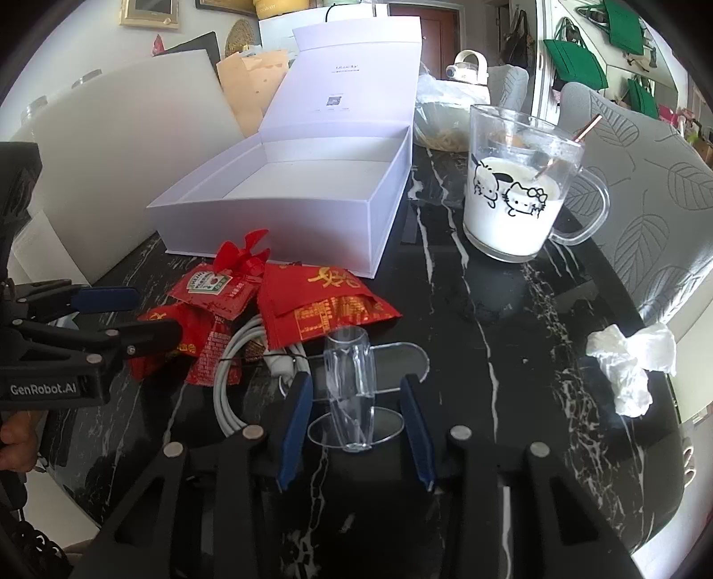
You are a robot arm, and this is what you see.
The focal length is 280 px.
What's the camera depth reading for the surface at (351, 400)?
0.116 m
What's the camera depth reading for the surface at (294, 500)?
0.102 m
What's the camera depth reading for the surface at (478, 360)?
0.143 m
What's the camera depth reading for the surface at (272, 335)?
0.129 m
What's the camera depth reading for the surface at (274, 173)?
0.333 m
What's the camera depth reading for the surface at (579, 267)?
0.187 m
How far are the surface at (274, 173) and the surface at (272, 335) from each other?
0.293 m
